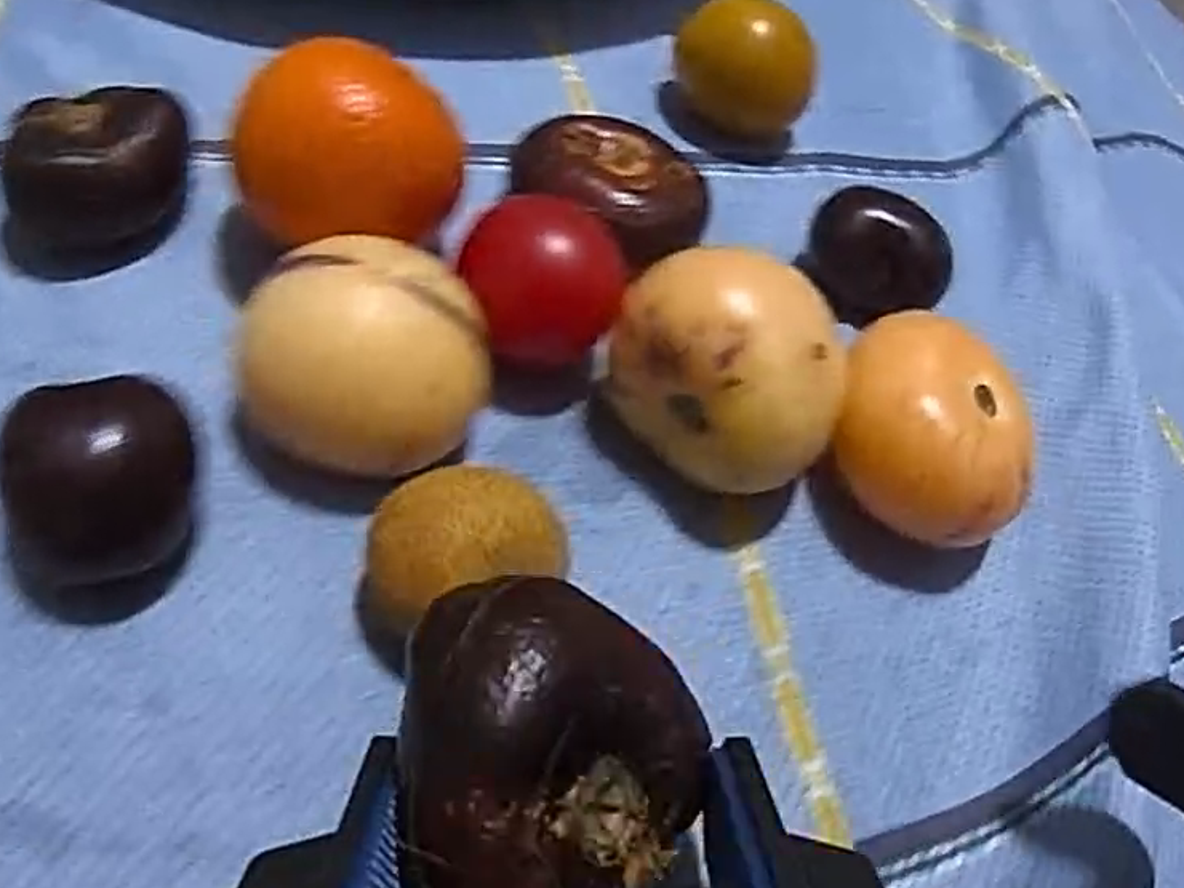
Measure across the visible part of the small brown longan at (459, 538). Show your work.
Real size ≈ 2.8 cm
Edge pixels: (362, 579), (547, 501)
Size in pixels = √((547 − 362)² + (579 − 501)²) = 201 px
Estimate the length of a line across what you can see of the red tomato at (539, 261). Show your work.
Real size ≈ 3.1 cm
Edge pixels: (512, 196), (583, 364)
Size in pixels = √((583 − 512)² + (364 − 196)²) = 182 px
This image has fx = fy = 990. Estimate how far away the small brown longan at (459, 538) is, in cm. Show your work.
Depth = focal length × real size / size in pixels = 990 × 2.8 / 201 = 13.8 cm
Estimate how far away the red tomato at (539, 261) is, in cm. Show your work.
Depth = focal length × real size / size in pixels = 990 × 3.1 / 182 = 16.9 cm
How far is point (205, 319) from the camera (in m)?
0.171
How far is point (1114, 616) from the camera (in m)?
0.171
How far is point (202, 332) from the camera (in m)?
0.169
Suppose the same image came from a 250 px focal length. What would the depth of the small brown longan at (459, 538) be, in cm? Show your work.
Depth = focal length × real size / size in pixels = 250 × 2.8 / 201 = 3.5 cm
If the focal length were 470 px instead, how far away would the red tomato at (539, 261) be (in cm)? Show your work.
Depth = focal length × real size / size in pixels = 470 × 3.1 / 182 = 8.0 cm
